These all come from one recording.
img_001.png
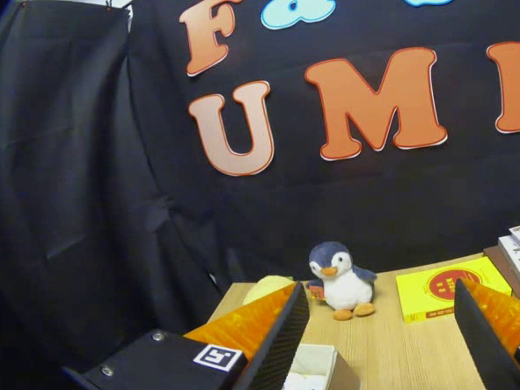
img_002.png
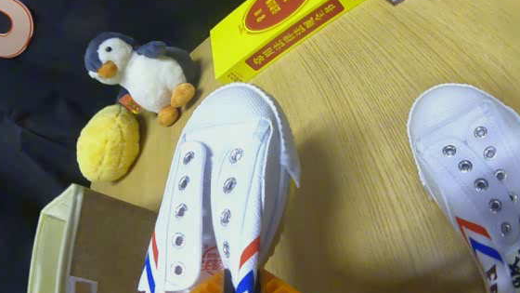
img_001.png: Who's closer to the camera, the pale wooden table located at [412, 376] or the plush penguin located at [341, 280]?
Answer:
pale wooden table
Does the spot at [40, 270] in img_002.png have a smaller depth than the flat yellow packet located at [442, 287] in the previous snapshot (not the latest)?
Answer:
yes
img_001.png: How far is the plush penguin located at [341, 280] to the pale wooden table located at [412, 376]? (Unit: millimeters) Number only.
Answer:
301
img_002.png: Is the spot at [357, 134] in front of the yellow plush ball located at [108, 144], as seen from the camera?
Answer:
yes
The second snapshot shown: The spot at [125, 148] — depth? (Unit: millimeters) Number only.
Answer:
549
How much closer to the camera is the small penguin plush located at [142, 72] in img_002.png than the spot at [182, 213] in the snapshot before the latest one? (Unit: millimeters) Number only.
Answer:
632
